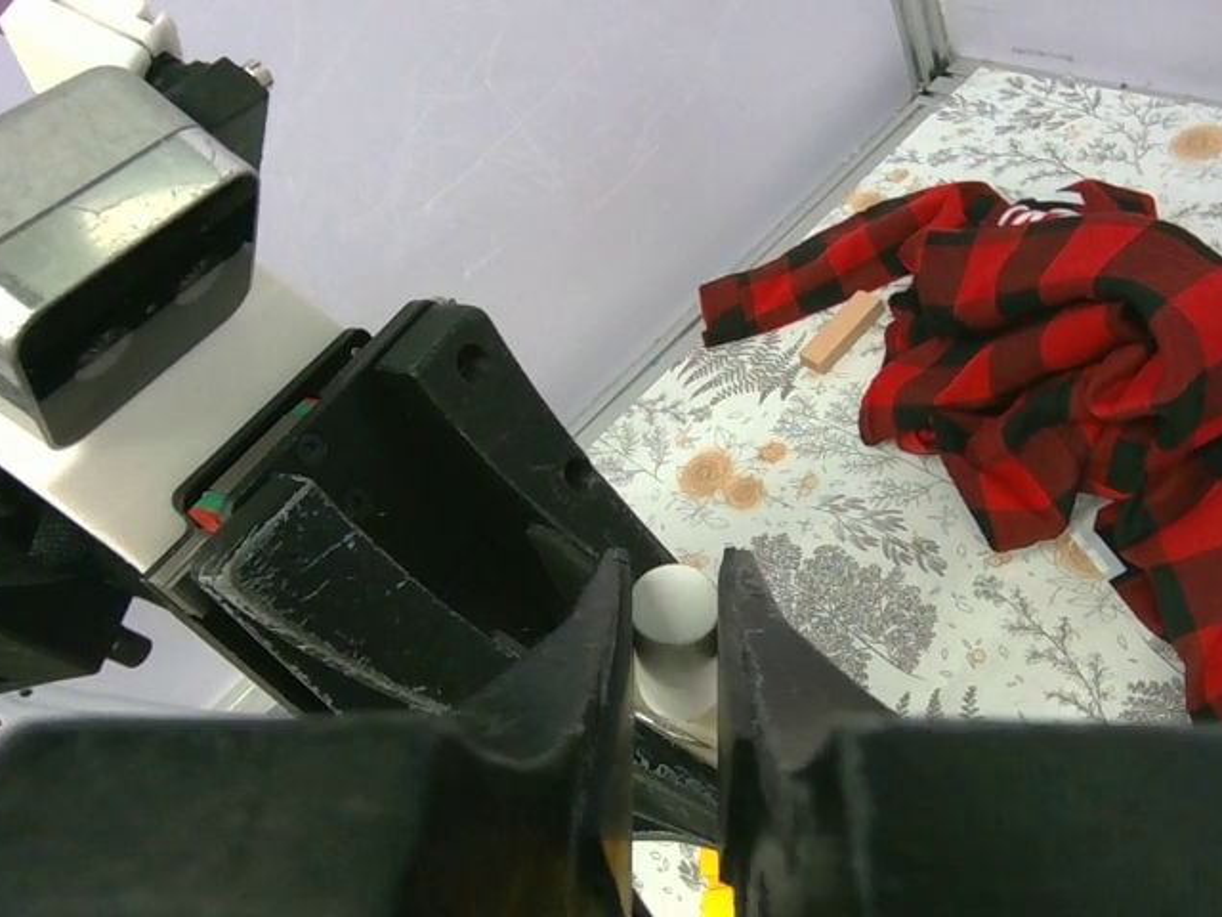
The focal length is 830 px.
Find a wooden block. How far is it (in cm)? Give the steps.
Pixel: (856, 316)
Edge pixels: (808, 367), (874, 295)
Apparent size = √((874 - 808)² + (367 - 295)²) = 98 px
Actual size ≈ 8.0 cm
Distance = focal length × actual size / apparent size = 830 × 8.0 / 98 = 67.8 cm
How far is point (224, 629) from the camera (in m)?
0.15
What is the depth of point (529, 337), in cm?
75.3
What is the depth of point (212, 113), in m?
0.13
